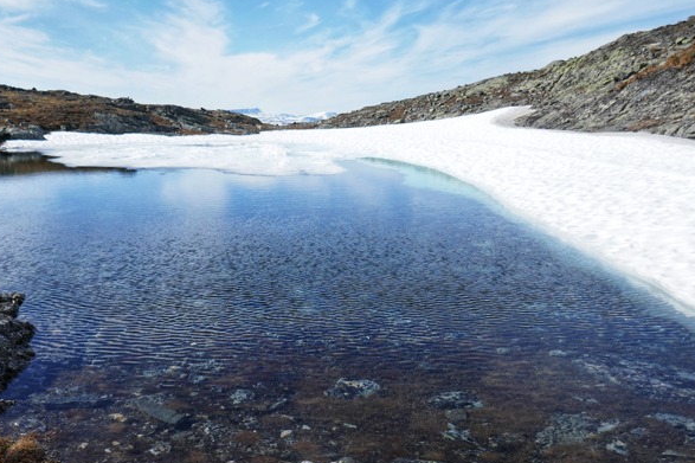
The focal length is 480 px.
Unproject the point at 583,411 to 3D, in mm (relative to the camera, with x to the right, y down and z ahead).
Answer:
(4236, 3266, 8946)

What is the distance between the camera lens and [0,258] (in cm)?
1744

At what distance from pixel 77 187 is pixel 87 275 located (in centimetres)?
2412

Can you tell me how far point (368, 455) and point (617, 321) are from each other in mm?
8725

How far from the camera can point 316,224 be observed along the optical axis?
24.1 meters

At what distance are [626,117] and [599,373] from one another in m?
46.3

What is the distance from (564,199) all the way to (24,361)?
24876mm

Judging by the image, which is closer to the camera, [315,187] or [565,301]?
[565,301]

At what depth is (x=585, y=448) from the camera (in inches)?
311

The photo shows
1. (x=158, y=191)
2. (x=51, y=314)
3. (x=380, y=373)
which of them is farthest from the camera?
(x=158, y=191)

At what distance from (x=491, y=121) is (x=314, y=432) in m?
69.4

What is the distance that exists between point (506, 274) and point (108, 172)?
41.3m

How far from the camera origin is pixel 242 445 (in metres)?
7.65

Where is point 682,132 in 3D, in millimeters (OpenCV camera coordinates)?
(24849, -7329, 38549)

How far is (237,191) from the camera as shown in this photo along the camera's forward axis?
34.5 meters

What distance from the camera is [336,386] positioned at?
9.57 meters

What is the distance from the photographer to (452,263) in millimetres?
17905

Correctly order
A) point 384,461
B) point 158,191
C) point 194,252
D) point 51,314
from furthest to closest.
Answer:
point 158,191 > point 194,252 > point 51,314 > point 384,461

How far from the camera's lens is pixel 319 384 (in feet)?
31.6

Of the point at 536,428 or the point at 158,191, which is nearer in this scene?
the point at 536,428

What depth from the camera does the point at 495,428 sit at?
330 inches

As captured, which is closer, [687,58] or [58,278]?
[58,278]

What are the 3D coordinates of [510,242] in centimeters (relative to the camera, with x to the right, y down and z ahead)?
(674, 48, 2071)
